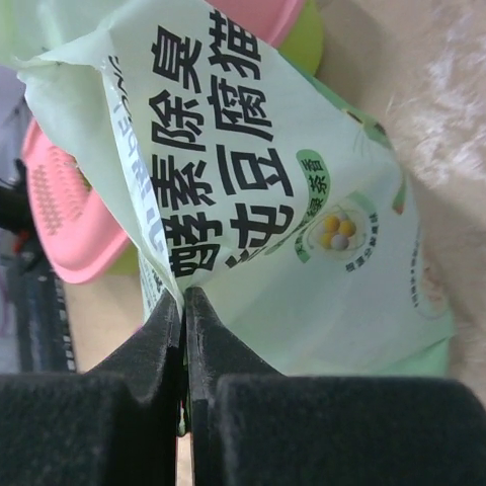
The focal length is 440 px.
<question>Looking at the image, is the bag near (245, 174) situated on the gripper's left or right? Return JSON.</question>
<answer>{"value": "right"}</answer>
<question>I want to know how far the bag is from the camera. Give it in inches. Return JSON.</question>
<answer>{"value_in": 5.9}</answer>
